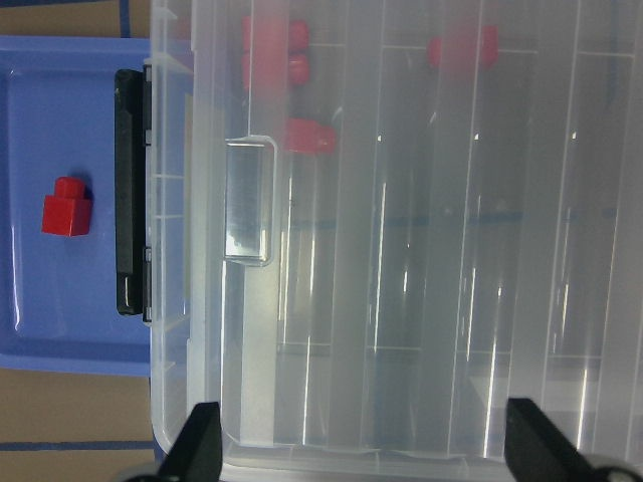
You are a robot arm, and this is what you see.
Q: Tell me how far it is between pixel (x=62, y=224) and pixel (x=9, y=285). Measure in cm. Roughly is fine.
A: That's roughly 10 centimetres.
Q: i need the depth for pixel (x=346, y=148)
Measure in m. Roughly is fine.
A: Roughly 0.22 metres from the viewpoint.
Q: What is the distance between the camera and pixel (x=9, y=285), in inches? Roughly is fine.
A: Approximately 19 inches.
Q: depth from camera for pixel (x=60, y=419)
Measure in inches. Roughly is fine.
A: Maybe 20 inches.
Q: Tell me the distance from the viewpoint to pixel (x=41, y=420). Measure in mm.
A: It's 498 millimetres away.
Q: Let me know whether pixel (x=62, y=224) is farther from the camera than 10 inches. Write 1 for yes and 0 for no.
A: 1
